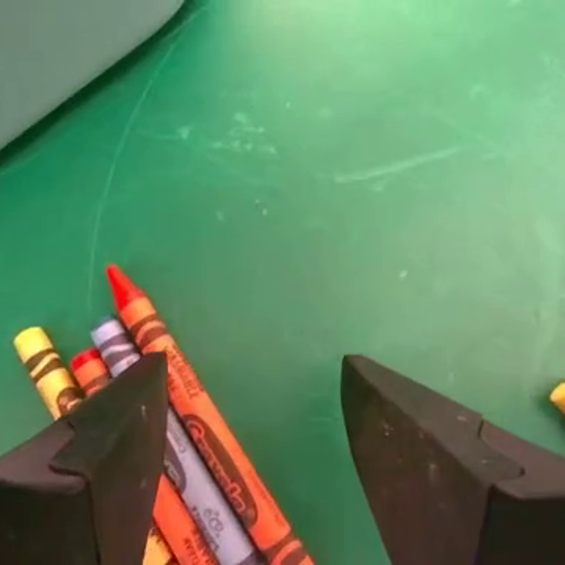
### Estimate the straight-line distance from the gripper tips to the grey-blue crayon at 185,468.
3.1 centimetres

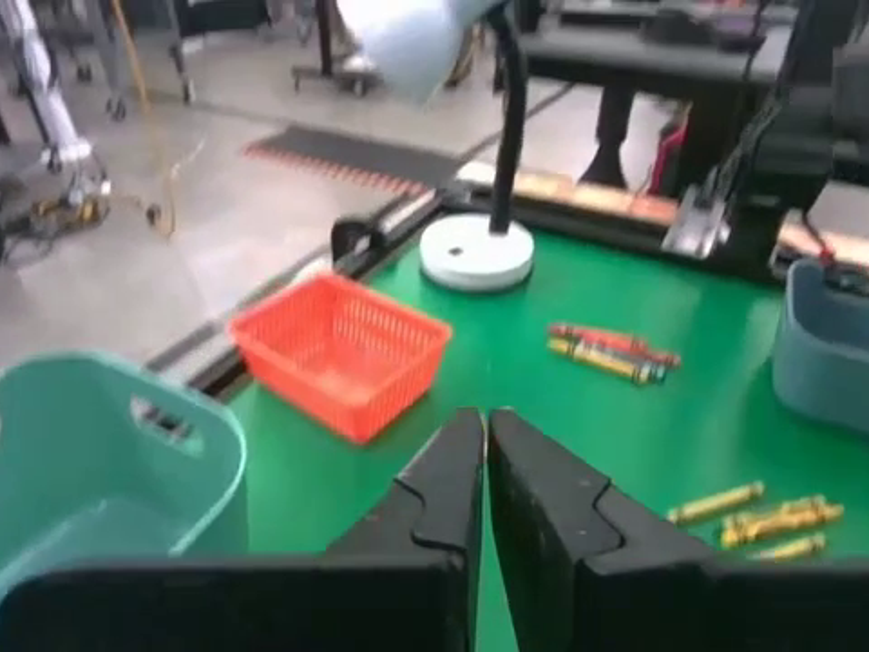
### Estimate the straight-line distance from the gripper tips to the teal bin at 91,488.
37.3 centimetres

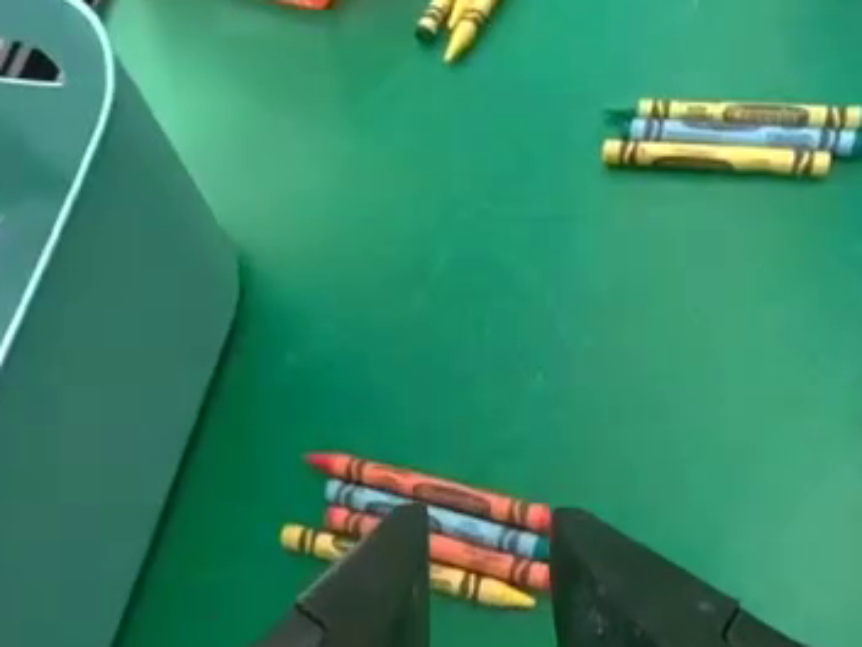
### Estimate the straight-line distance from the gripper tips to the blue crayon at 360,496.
17.5 centimetres

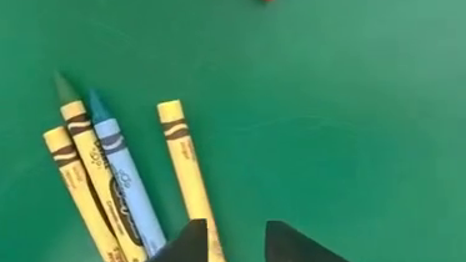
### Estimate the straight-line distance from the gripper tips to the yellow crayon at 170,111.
5.7 centimetres

